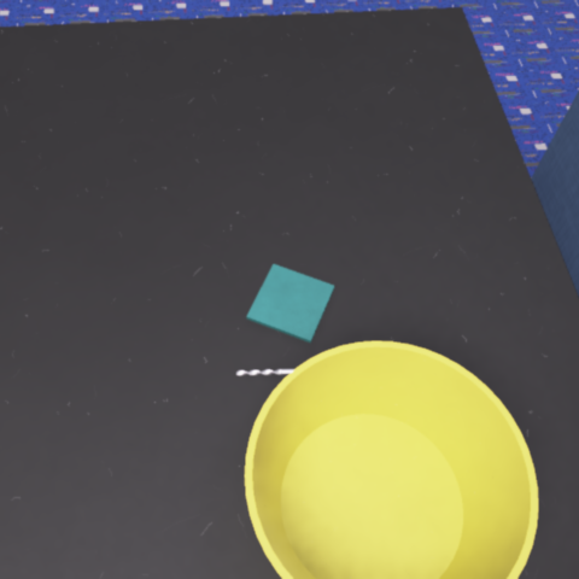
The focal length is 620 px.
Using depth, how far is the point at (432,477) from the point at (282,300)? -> approx. 7.8 in
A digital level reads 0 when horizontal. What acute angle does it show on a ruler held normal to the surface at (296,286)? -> approx. 90°
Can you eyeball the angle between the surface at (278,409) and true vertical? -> approx. 10°
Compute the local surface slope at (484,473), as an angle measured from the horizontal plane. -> approx. 75°
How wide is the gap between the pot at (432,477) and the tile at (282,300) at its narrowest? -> approx. 2.6 in
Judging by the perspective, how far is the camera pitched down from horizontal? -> approx. 59°
